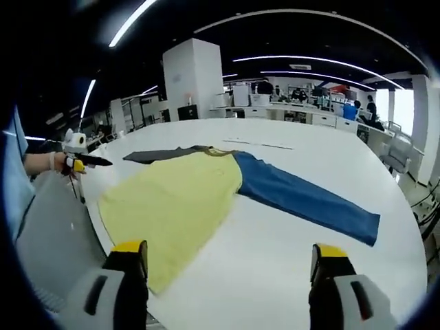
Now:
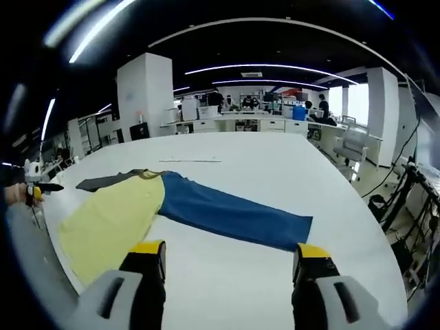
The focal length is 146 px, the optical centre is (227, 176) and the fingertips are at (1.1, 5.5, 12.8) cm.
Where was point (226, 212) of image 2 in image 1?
[311, 198]
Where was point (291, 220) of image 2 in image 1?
[364, 215]
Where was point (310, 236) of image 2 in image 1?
[378, 233]
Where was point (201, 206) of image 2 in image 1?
[284, 190]
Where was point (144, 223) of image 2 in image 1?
[222, 200]
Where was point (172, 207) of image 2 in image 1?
[254, 188]
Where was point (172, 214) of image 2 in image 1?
[256, 194]
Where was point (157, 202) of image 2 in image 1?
[234, 180]
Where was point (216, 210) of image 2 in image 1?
[301, 195]
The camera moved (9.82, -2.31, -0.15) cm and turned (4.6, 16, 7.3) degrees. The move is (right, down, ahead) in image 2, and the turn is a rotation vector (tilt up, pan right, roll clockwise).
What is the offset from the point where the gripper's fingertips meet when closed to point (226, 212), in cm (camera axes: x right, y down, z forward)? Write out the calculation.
Same point in image 1: (311, 198)
Lens distortion: too large to triangulate
Estimated depth: about 28.5 cm
Right of the camera: about -0.2 cm
Down from the camera: about 7.2 cm
From the fingertips = (right, down, depth) - fingertips = (-0.2, 7.2, 28.5) - (1.1, 5.5, 12.8) = (-1.3, 1.7, 15.7) cm
Between the fingers? no
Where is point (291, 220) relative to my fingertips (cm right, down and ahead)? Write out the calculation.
Same point in image 1: (364, 215)
Lens distortion: too large to triangulate
Estimated depth: about 25.2 cm
Right of the camera: about 12.2 cm
Down from the camera: about 8.5 cm
From the fingertips = (right, down, depth) - fingertips = (12.2, 8.5, 25.2) - (1.1, 5.5, 12.8) = (11.1, 3.0, 12.4) cm
Between the fingers? no
